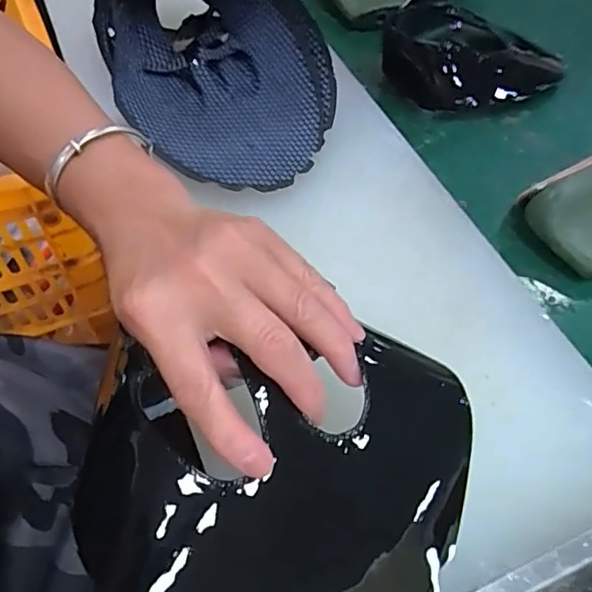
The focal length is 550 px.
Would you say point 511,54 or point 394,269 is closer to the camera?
point 394,269

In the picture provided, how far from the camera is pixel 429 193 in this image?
1.425 feet

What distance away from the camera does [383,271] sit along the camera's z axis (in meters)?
0.399

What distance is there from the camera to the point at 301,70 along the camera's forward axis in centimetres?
49.1

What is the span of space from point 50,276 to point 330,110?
331mm

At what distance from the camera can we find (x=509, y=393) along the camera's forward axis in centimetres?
33.4

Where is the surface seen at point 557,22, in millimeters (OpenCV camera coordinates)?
(364, -380, 773)

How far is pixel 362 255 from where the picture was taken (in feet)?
1.335

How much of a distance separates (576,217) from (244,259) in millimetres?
320

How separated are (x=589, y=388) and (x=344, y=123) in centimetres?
28.0

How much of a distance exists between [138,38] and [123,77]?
0.181ft

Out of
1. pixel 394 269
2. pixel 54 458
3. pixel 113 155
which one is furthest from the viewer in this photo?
pixel 394 269

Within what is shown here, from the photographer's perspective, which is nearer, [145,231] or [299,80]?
[145,231]

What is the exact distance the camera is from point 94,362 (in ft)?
1.512

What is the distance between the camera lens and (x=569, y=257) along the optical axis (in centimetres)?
43.8

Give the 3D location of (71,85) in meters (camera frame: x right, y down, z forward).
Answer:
(-0.120, -0.113, 0.305)

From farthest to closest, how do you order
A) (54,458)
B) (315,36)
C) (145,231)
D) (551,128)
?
(551,128), (315,36), (54,458), (145,231)

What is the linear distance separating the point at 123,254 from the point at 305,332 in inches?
3.49

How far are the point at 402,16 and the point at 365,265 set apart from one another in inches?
13.28

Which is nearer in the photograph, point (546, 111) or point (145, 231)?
point (145, 231)

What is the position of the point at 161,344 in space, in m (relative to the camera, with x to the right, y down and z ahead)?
(-0.052, 0.019, 0.218)

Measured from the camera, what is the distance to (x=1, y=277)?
1.806ft

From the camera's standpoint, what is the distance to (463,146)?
21.60 inches
